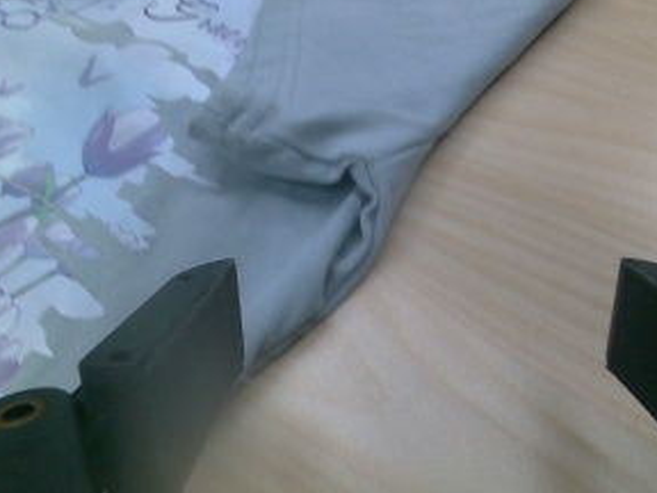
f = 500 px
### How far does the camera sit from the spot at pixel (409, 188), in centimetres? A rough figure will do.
Somewhere near 16 centimetres.

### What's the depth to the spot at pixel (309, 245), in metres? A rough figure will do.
It's about 0.15 metres away.

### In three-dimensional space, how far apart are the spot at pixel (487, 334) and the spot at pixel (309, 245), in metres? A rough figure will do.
It comes to 0.06 metres.

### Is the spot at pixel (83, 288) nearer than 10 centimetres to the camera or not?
no

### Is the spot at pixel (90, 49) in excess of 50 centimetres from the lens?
no

